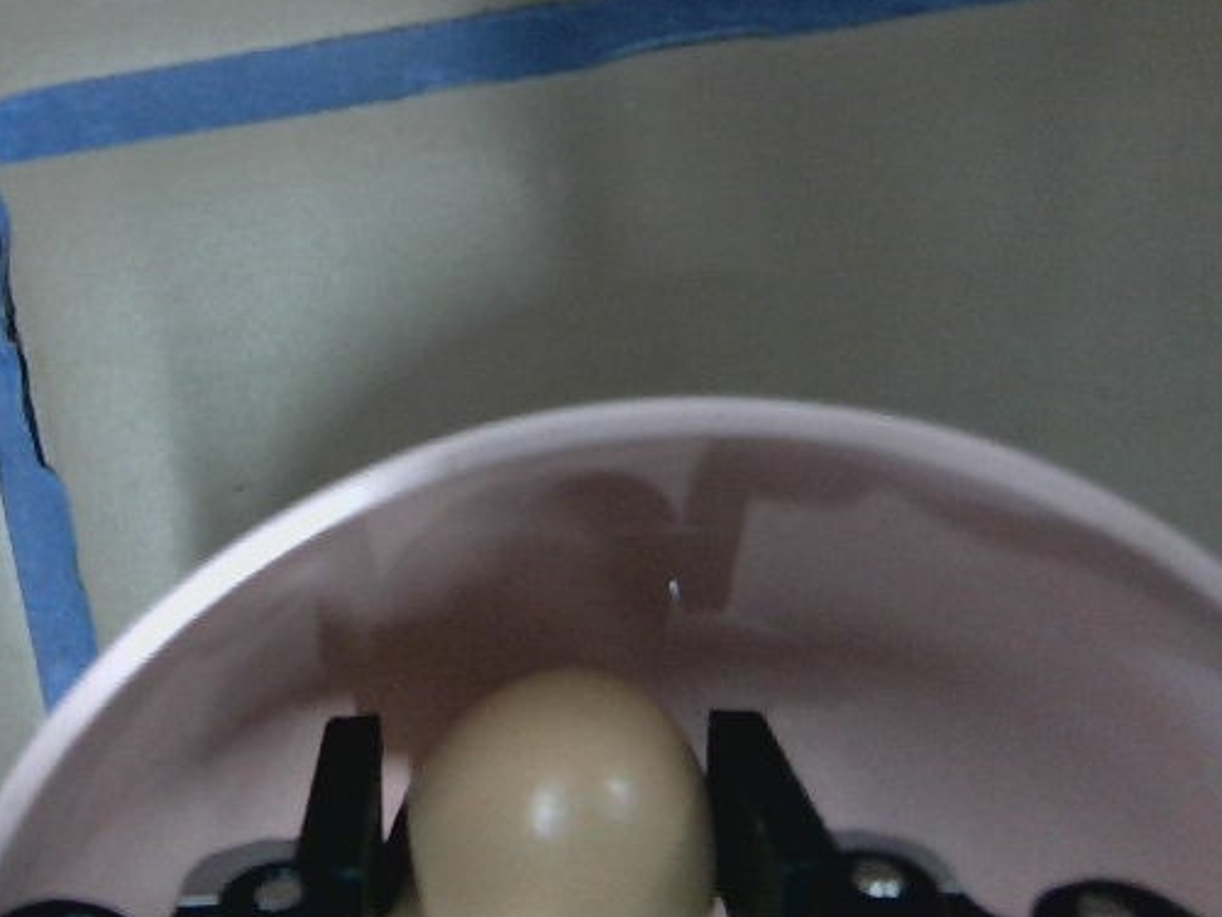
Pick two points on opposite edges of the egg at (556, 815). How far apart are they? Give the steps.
Real span ≈ 3.5 cm
Opposite edges: (409, 815), (707, 815)
Span in pixels = 707 - 409 = 298 px
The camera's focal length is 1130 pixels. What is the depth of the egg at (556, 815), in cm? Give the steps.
Depth = focal length · real span / span in pixels = 1130 · 3.5 / 298 = 13.3 cm
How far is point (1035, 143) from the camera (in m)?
0.16
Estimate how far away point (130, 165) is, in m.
0.17
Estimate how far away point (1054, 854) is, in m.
0.17
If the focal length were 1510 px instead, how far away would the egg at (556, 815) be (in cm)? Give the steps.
Depth = focal length · real span / span in pixels = 1510 · 3.5 / 298 = 17.7 cm
